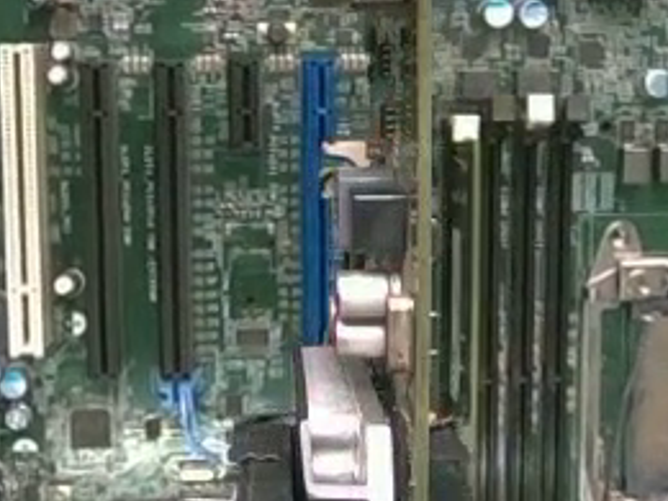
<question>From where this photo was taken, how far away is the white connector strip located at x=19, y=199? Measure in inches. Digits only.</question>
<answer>10.6</answer>
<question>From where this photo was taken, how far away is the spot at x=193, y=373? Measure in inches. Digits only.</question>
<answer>11.5</answer>
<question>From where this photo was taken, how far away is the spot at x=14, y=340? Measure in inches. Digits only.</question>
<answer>10.8</answer>
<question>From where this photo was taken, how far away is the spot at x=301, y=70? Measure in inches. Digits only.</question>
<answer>11.0</answer>
